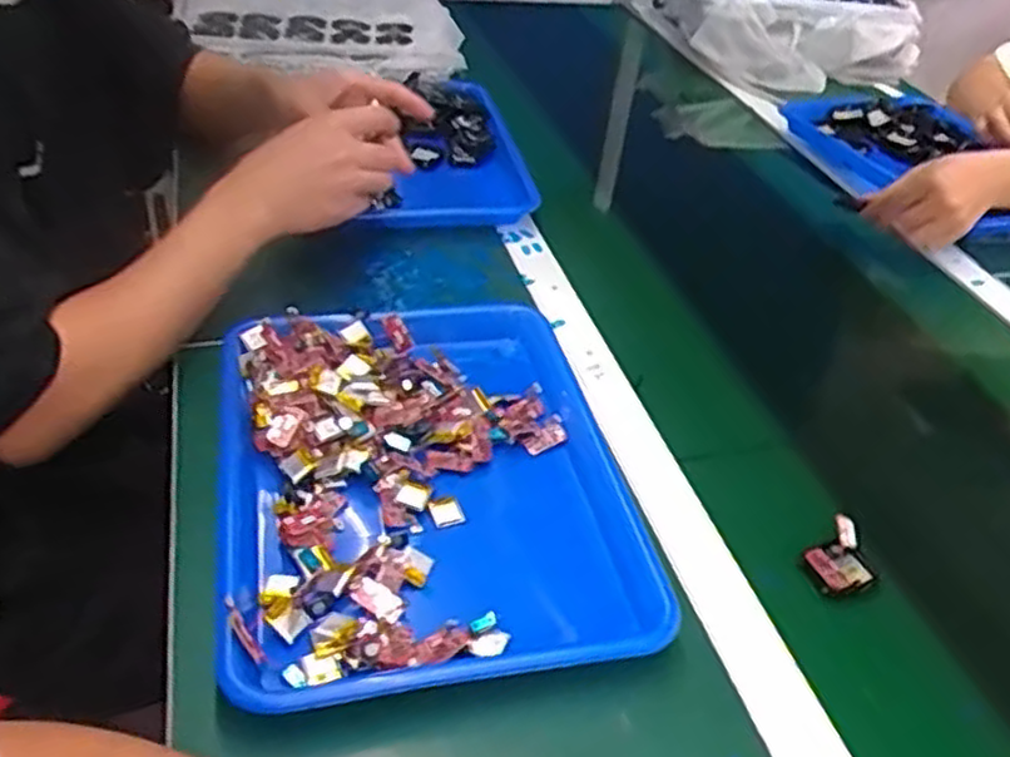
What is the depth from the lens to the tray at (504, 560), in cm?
58.9
